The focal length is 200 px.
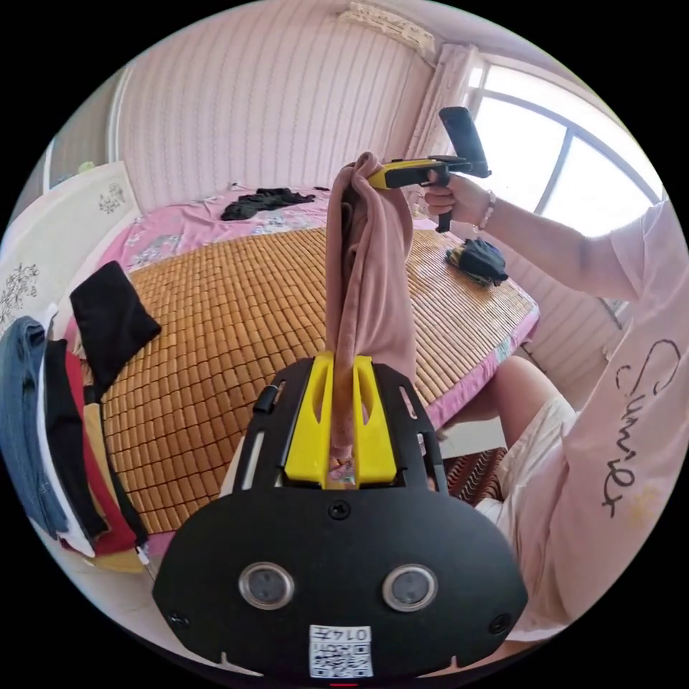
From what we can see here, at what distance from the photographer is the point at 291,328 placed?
511mm

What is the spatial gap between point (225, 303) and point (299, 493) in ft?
2.01

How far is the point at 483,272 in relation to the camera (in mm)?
875

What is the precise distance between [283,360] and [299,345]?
0.182ft

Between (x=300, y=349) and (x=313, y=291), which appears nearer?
(x=300, y=349)

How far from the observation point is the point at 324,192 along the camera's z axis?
1517 millimetres

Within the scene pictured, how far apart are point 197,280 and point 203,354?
1.121 ft

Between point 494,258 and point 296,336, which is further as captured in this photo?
point 494,258

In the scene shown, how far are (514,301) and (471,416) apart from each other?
802 mm

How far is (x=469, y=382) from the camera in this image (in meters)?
0.54

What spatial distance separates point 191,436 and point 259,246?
29.89 inches

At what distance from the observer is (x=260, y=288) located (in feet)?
1.92

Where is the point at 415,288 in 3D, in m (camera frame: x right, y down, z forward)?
(0.279, -0.254, 0.758)

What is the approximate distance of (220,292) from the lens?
54.7cm

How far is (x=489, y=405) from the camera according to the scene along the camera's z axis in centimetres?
66.0

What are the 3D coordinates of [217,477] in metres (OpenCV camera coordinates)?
(-0.234, 0.229, 0.281)

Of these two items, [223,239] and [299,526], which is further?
[223,239]

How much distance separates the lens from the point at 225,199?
1.16m

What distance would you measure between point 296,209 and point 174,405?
1.31 meters

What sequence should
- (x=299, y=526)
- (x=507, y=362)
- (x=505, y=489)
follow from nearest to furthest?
1. (x=299, y=526)
2. (x=505, y=489)
3. (x=507, y=362)

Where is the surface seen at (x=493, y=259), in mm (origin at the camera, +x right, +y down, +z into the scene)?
(806, -504, 863)

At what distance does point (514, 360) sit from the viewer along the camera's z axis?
58.3 cm

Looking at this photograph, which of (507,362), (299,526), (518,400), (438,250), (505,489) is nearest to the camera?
(299,526)
